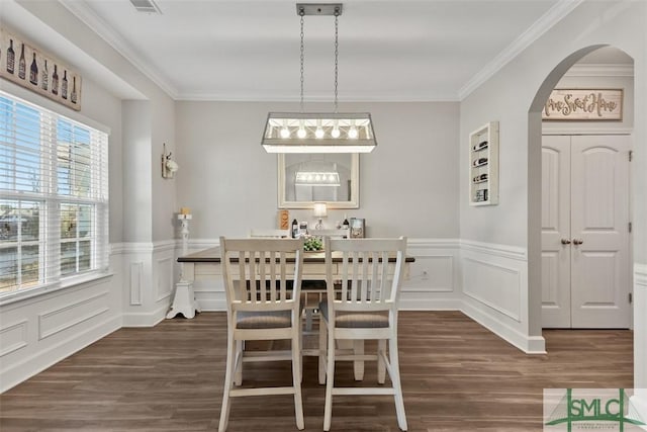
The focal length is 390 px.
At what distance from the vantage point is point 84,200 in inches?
137

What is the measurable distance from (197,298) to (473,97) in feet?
13.3

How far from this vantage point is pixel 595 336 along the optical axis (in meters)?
3.75

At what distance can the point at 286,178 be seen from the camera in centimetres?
489

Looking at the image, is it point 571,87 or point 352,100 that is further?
point 352,100

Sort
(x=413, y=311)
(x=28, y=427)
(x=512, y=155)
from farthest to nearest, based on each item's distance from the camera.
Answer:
1. (x=413, y=311)
2. (x=512, y=155)
3. (x=28, y=427)

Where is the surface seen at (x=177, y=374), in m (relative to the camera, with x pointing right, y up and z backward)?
(-1.05, -1.14, -2.84)

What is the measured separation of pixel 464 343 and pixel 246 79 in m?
3.51

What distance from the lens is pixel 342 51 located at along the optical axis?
3621mm

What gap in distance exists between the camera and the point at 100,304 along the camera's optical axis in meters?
3.73

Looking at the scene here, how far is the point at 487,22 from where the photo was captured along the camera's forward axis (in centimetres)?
311

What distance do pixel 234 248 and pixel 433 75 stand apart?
3.24m

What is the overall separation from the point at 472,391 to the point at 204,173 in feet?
12.4

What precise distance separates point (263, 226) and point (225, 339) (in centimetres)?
162

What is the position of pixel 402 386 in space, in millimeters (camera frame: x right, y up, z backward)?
(528, -1137, -2629)

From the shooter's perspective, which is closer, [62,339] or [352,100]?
[62,339]

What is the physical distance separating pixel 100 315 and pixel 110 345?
38 cm

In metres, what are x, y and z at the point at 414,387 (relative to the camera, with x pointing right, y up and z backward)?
(0.61, -1.14, -2.61)

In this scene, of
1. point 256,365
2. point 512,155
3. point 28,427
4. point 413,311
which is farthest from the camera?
point 413,311

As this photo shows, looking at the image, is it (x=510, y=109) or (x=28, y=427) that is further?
(x=510, y=109)

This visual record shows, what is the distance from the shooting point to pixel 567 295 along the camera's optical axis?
398cm

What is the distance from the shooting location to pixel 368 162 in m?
4.92

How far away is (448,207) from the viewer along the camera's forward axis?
4.95 m
